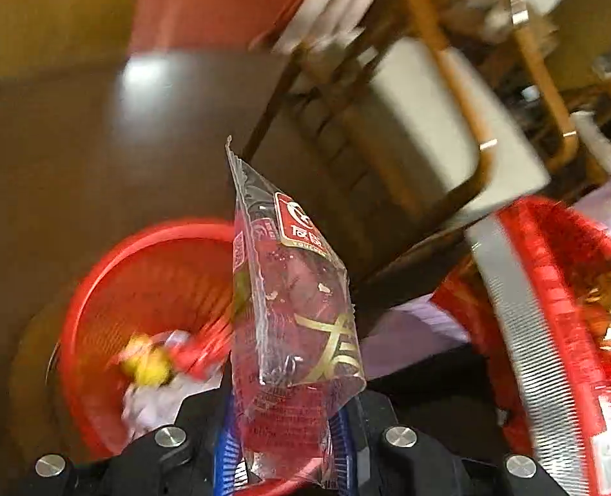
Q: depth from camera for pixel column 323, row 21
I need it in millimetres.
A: About 1560mm.
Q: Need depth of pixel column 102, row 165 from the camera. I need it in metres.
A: Looks like 0.911m.
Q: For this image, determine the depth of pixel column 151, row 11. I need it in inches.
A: 61.7in from the camera.
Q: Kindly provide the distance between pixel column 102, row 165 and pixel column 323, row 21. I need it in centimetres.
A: It comes to 119.1cm.
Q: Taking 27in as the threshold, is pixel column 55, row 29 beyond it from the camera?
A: yep
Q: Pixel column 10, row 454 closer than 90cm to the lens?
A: yep
